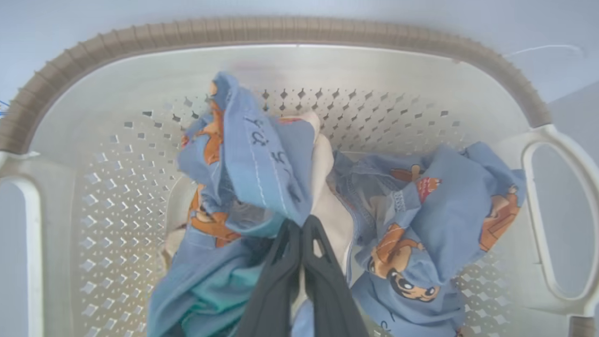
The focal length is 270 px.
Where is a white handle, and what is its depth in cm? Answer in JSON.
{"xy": [571, 225], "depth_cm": 14.2}
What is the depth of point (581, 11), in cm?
14.4
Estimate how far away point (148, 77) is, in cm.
13.6
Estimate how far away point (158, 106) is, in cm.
15.7
